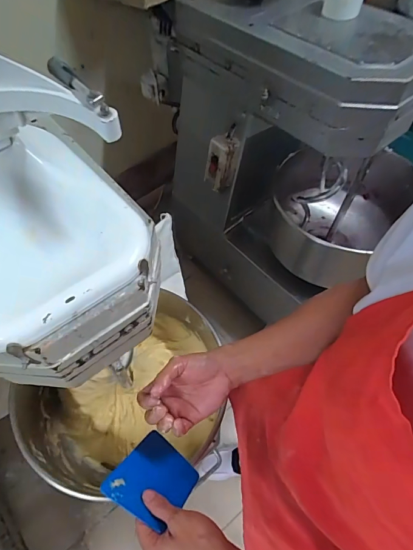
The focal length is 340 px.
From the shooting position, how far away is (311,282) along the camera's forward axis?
111.8 centimetres

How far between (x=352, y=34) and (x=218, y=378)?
804 millimetres

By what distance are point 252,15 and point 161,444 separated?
96.4 centimetres

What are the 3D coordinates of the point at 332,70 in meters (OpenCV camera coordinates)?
(0.252, -0.411, 0.737)

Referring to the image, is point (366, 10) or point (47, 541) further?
point (47, 541)

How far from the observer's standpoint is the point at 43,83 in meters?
0.388

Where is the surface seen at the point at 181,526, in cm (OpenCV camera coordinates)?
(-2.8, 27.4, 35.8)

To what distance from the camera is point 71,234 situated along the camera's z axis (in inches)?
19.05

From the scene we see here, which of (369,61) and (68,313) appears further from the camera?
(369,61)

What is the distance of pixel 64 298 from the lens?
1.343ft

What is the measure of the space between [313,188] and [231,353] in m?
1.002

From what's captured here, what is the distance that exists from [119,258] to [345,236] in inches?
40.49

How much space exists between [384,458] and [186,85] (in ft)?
3.872

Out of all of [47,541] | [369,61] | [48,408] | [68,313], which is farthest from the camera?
[47,541]

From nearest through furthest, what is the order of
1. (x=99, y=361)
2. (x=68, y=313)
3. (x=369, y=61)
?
1. (x=68, y=313)
2. (x=99, y=361)
3. (x=369, y=61)

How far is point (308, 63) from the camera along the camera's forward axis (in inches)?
30.48

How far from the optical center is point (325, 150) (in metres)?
0.859

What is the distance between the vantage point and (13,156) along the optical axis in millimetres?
473

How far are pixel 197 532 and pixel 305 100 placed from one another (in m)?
0.838

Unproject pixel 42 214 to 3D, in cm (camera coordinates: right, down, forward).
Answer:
(-23.1, -8.4, 48.0)

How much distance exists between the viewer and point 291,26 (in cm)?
84.4

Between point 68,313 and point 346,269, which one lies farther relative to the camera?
point 346,269

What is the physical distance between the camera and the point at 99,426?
0.801m
